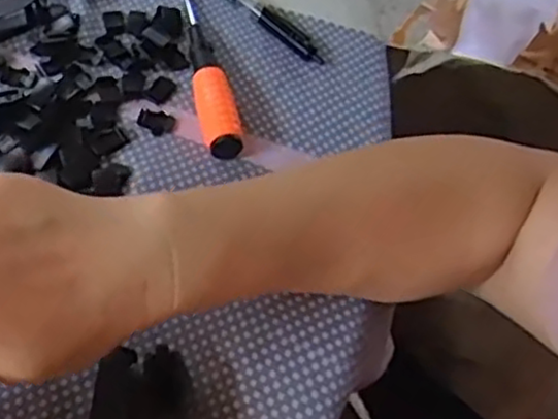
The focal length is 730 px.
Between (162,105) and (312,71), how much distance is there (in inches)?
3.75

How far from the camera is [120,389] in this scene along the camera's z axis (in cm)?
32.6

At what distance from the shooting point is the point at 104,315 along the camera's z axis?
275mm

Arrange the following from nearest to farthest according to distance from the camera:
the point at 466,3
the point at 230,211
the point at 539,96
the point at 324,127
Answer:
the point at 230,211 → the point at 324,127 → the point at 539,96 → the point at 466,3

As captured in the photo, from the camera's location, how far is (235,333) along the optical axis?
355 mm

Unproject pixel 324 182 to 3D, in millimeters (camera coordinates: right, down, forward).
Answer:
(18, -12, 326)

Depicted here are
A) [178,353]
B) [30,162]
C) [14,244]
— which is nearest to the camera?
[14,244]

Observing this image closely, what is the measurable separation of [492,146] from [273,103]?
0.397ft

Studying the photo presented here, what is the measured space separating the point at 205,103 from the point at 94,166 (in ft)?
0.238

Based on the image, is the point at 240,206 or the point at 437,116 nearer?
the point at 240,206

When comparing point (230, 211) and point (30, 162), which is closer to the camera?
point (230, 211)

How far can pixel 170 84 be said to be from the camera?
1.410 ft

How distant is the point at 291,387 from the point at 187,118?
0.161 meters

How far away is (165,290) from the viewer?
28.4 centimetres

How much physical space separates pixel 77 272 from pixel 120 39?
8.41 inches

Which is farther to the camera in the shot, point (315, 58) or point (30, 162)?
point (315, 58)

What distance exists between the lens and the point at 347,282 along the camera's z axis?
1.116ft

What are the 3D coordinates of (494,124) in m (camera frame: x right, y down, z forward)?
(0.236, -0.098, 0.861)

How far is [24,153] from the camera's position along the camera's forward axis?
1.268 ft

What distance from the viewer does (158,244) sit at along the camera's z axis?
0.933 feet

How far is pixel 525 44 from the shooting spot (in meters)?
0.992

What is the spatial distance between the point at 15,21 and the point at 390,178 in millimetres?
259

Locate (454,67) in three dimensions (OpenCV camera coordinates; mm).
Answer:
(183, -153, 809)
